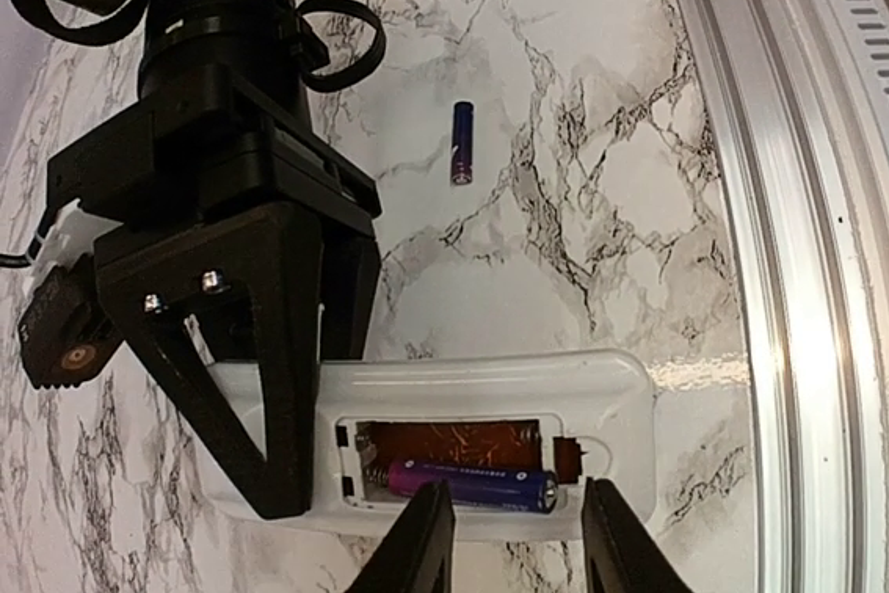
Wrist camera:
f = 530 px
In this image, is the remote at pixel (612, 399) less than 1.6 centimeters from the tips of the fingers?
no
